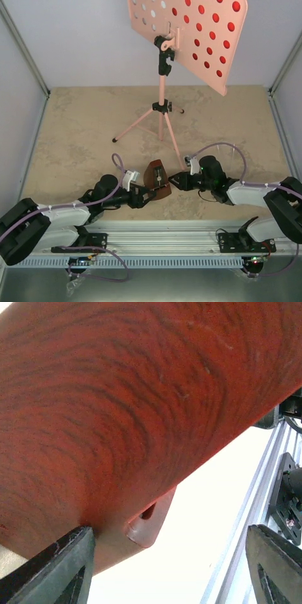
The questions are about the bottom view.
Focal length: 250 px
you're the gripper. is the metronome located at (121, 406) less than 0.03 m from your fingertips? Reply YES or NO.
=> NO.
